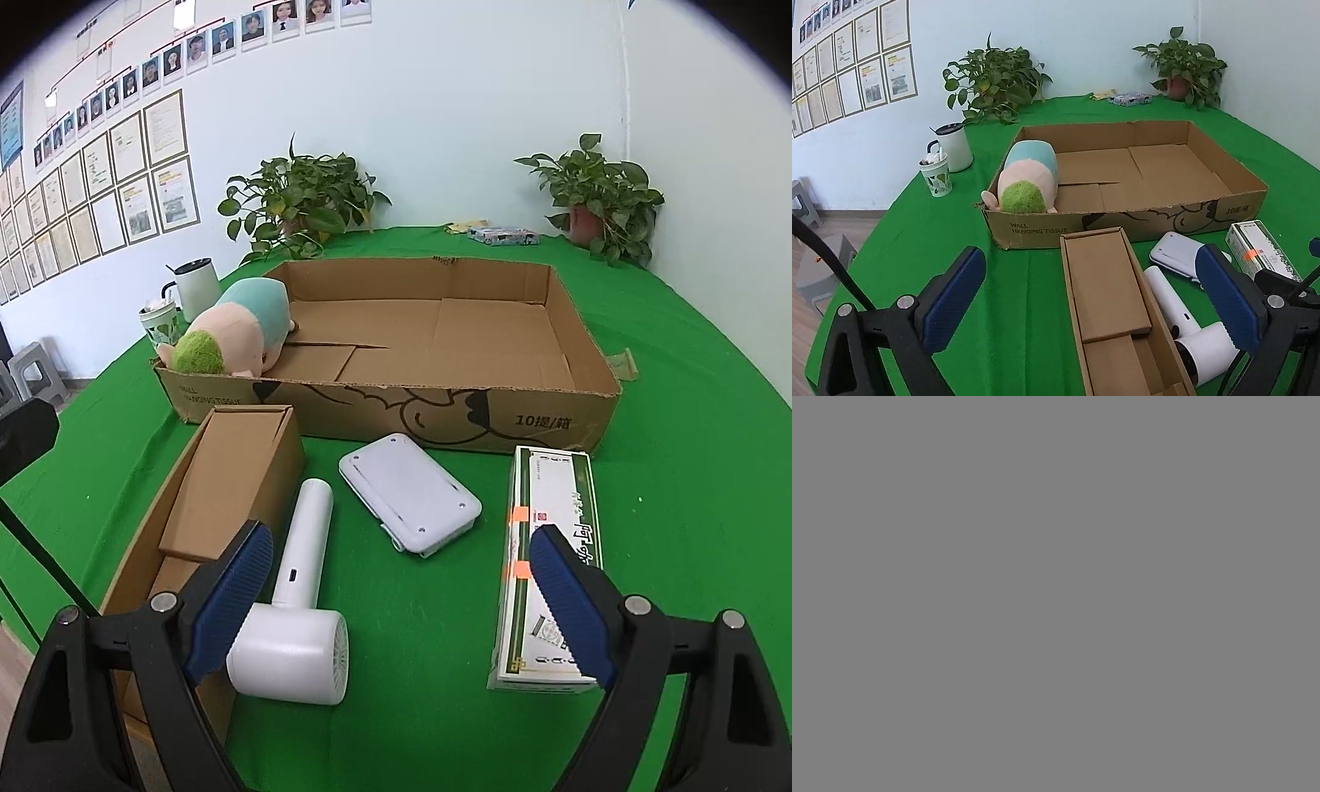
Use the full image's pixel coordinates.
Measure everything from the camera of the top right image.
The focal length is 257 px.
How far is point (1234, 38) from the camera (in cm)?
103.7
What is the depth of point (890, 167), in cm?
158.4
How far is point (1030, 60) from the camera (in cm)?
134.9
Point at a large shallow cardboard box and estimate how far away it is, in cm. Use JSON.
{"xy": [1131, 221], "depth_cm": 39.6}
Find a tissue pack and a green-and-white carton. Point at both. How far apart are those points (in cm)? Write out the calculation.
Tissue pack: at (1128, 98), depth ≈ 127.9 cm
Green-and-white carton: at (1254, 249), depth ≈ 33.2 cm
Gap across the image ≈ 50.7 cm
Depth gap = 127.9 − 33.2 = 94.7 cm
Straight-line distance = √(gap across the image² + depth gap²) = √(50.7² + 94.7²) = 107.4 cm
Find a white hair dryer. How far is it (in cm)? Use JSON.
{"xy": [1176, 311], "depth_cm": 26.3}
